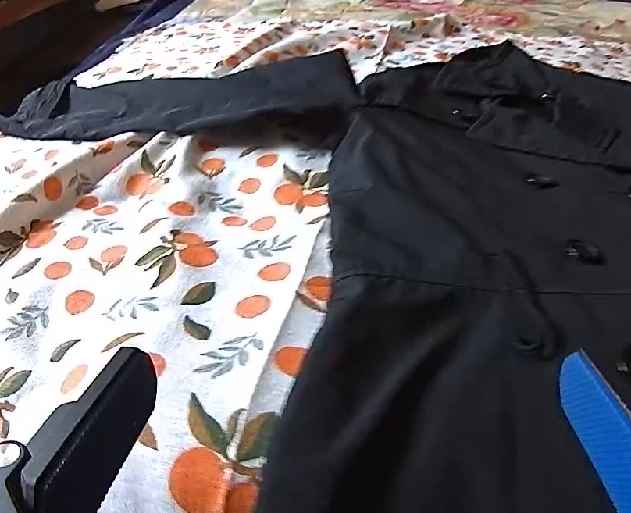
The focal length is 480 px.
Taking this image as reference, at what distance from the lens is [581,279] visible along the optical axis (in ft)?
0.77

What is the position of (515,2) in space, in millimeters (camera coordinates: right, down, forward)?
(530, -676, 1079)

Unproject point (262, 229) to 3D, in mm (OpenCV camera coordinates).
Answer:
(-36, -18, 318)

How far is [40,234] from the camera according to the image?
315 mm

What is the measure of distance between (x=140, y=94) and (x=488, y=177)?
372mm

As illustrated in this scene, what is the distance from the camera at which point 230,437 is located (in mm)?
173

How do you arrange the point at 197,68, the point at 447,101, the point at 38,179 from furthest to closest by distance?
the point at 197,68 → the point at 447,101 → the point at 38,179

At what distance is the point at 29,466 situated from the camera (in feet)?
0.22

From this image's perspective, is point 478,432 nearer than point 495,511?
No

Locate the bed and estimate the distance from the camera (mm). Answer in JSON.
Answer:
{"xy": [1, 289], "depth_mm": 262}

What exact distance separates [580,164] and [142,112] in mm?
423

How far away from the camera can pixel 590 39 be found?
2.464 ft

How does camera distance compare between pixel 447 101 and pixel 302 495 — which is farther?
pixel 447 101

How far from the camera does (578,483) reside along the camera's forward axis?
146 millimetres

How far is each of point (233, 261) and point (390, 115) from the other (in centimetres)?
20.0

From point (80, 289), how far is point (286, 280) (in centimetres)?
12.5

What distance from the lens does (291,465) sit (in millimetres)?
151

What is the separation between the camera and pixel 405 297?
0.740 ft
